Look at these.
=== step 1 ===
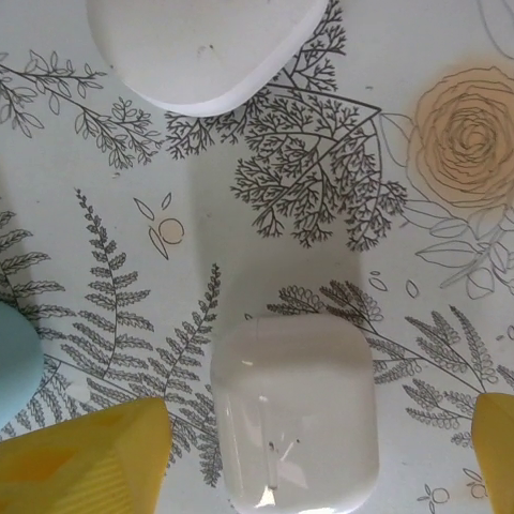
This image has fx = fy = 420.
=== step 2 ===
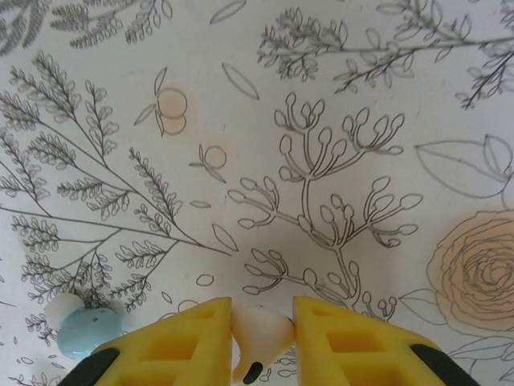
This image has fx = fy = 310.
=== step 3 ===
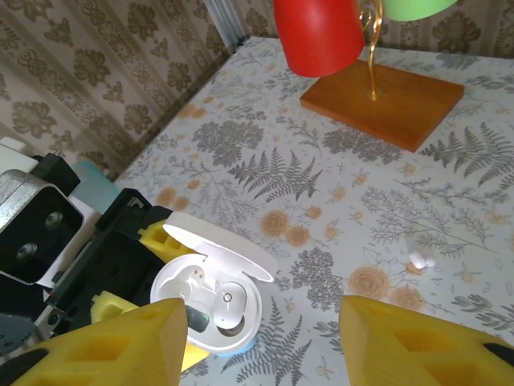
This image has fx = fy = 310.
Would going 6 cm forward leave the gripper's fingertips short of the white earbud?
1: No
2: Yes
1
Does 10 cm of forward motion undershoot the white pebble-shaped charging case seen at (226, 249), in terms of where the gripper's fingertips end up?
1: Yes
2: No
2
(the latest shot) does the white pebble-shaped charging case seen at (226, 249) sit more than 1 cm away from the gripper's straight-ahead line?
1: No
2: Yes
2
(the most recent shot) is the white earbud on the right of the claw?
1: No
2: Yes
1
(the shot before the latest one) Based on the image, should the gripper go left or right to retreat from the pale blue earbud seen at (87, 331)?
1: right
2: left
1
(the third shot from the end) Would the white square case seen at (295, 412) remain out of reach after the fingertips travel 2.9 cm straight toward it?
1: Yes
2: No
2
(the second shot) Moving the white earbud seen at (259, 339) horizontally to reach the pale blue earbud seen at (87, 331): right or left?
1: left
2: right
1
